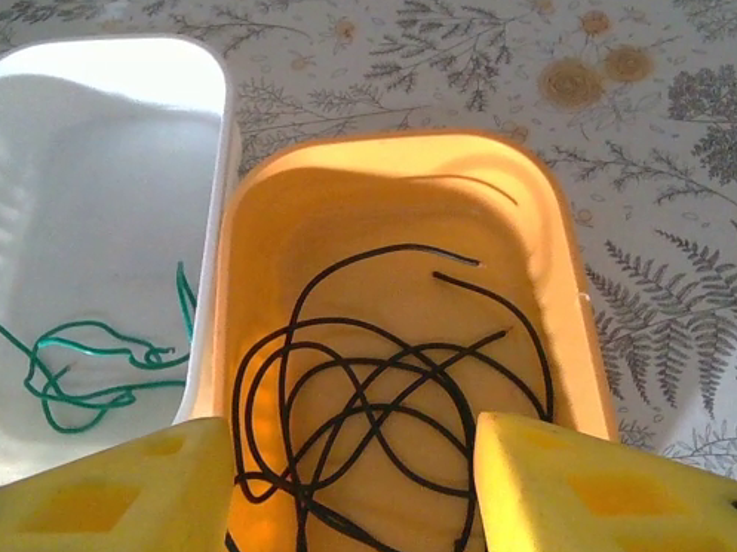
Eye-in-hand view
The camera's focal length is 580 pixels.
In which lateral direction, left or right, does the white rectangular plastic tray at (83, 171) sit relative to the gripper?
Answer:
Left, no doubt.
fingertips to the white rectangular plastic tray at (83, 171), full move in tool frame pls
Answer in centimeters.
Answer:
Move the gripper 16.9 cm to the left, 5.5 cm down and 28.3 cm forward.
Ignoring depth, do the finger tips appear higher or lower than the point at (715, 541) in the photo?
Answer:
The finger tips are higher in the photo.
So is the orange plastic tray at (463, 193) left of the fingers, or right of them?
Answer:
Easy: right.
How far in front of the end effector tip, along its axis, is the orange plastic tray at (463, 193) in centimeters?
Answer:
Looks like 23.2 cm.
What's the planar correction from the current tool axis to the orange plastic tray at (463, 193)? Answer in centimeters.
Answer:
In gripper coordinates, pointing the fingers straight at the orange plastic tray at (463, 193) calls for a shift of 6.6 cm to the right and 5.1 cm down.
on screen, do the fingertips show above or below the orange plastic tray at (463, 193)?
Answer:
The fingertips appear below the orange plastic tray at (463, 193) in the image.
